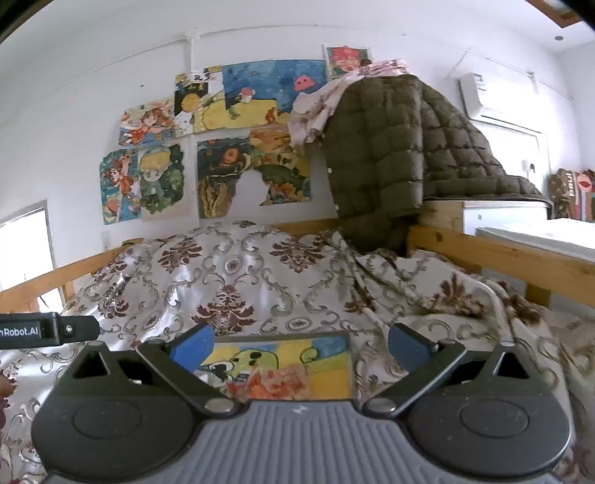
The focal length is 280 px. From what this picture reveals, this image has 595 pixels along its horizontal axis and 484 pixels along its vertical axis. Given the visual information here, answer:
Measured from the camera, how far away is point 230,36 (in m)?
1.068

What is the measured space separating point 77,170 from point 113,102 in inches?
16.66

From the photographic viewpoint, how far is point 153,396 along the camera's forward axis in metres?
0.053

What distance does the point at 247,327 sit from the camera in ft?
2.151

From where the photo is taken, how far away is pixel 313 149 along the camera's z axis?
122.1cm

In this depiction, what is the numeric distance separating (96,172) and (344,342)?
1.461m

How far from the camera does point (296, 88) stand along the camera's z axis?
1155 millimetres

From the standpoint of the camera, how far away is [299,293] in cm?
73.6

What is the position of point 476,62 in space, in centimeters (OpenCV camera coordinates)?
(115.7, -129.9, 119.3)

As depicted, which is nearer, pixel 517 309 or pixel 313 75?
pixel 517 309

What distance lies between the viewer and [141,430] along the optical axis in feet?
0.135

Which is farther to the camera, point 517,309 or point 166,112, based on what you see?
point 166,112

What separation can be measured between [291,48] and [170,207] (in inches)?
40.04

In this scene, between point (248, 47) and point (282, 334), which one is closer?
point (282, 334)

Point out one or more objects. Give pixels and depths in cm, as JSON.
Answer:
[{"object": "orange packet", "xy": [275, 384], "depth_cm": 39.5}, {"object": "tray", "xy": [331, 359], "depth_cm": 48.1}]

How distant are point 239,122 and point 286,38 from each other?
1.828ft

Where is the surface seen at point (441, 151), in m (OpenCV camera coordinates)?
(0.446, -0.343, 0.748)

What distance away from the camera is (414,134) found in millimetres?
694
